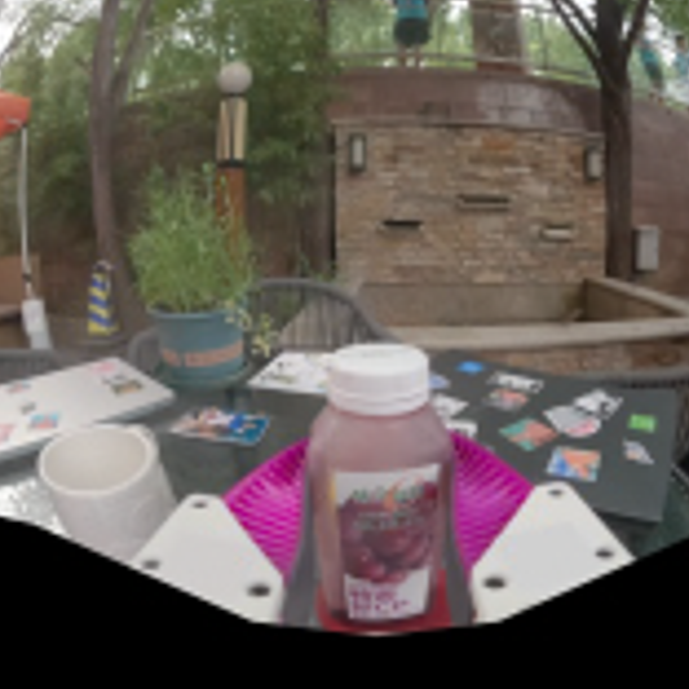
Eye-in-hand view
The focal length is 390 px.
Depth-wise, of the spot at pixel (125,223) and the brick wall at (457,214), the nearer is the spot at pixel (125,223).
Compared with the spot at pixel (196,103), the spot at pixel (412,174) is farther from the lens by 2 feet.
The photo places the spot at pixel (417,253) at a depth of 10 feet.
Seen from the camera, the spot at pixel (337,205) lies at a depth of 10 feet.
